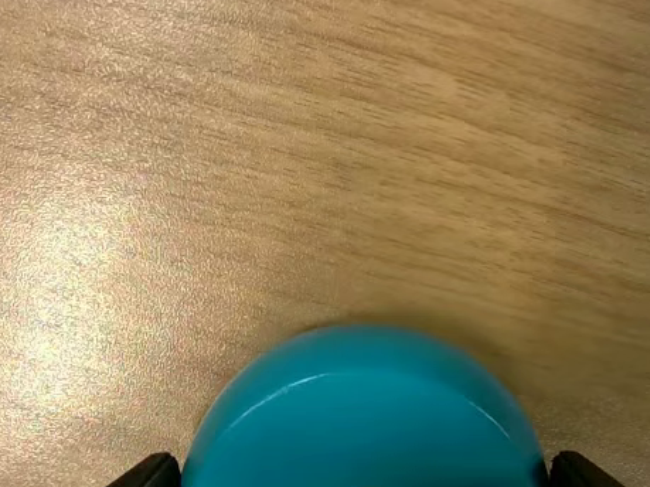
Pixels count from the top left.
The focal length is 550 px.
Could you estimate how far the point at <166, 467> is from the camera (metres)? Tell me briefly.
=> In camera coordinates, the point at <166, 467> has a depth of 0.087 metres.
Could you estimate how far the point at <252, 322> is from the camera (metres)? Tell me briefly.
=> In camera coordinates, the point at <252, 322> has a depth of 0.099 metres.
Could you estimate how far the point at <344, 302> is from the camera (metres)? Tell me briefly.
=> In camera coordinates, the point at <344, 302> has a depth of 0.098 metres.
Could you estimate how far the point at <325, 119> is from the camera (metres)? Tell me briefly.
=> In camera coordinates, the point at <325, 119> has a depth of 0.095 metres.
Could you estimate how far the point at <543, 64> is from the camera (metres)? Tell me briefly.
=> In camera coordinates, the point at <543, 64> has a depth of 0.093 metres.
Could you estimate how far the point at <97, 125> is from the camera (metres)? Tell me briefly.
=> In camera coordinates, the point at <97, 125> has a depth of 0.097 metres.
